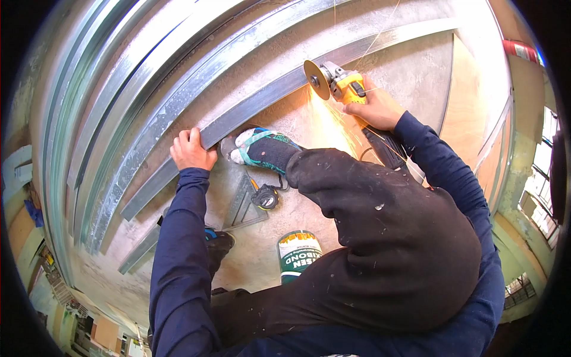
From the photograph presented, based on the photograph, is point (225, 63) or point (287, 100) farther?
point (287, 100)

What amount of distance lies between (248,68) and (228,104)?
0.351ft

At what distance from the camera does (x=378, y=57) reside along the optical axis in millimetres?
414

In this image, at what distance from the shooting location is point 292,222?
64.7cm

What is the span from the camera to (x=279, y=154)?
0.43 metres

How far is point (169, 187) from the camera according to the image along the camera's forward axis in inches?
19.84

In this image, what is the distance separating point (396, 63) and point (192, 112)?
637mm

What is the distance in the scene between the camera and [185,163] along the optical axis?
400 millimetres

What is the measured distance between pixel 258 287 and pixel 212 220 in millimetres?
501

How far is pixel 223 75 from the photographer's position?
391 mm

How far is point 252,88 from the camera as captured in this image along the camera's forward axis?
422 millimetres

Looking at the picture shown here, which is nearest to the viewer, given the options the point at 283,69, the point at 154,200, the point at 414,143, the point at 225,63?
the point at 414,143

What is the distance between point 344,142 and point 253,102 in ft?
0.88

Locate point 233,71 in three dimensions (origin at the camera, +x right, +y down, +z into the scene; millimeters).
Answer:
(-127, -264, 391)

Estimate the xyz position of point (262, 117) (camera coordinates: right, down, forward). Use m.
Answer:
(-0.059, -0.158, 0.464)

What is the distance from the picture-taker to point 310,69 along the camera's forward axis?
338 millimetres

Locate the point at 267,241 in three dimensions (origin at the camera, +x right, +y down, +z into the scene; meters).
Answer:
(-0.066, 0.247, 0.676)

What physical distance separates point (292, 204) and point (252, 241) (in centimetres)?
21.7

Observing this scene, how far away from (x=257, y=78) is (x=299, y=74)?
109mm

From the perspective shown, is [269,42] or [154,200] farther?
[154,200]

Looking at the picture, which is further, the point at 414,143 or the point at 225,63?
the point at 225,63

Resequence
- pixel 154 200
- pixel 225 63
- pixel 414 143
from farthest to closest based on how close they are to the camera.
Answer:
pixel 154 200, pixel 225 63, pixel 414 143

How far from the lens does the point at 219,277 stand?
737 millimetres
